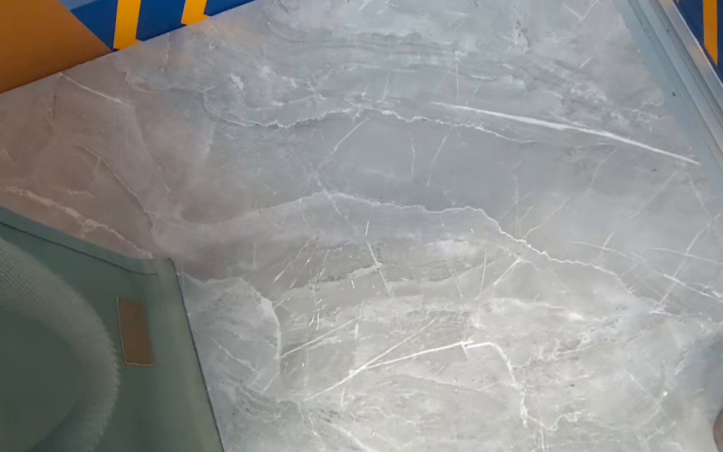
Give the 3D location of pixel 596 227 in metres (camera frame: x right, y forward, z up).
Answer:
(0.190, 0.312, 0.000)

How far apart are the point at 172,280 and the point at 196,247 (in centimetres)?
3.3

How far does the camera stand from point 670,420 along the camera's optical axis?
24.9 centimetres

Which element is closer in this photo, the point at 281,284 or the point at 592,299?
the point at 592,299

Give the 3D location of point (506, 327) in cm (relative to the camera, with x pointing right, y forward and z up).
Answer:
(11.3, 30.7, -7.3)

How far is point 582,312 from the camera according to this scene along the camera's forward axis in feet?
0.960

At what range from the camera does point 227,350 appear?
1.229 feet

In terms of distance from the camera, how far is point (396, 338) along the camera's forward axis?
0.331 metres

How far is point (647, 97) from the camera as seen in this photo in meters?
0.337

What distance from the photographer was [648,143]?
12.71 inches

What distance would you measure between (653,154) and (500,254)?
0.496 ft

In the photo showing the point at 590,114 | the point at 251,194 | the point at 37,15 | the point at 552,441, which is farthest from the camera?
the point at 37,15

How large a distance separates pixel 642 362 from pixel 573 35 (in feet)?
0.933

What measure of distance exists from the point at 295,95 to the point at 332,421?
0.295 m

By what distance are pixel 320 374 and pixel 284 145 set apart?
210 mm

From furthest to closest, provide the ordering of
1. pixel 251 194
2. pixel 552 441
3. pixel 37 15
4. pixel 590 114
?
pixel 37 15, pixel 251 194, pixel 590 114, pixel 552 441

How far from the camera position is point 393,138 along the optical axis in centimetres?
40.1

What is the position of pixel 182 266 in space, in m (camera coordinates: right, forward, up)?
(-0.159, 0.420, -0.037)

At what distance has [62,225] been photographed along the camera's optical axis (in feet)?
1.584

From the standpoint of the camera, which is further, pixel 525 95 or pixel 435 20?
pixel 435 20

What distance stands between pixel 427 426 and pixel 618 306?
16.8 centimetres

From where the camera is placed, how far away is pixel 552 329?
296mm
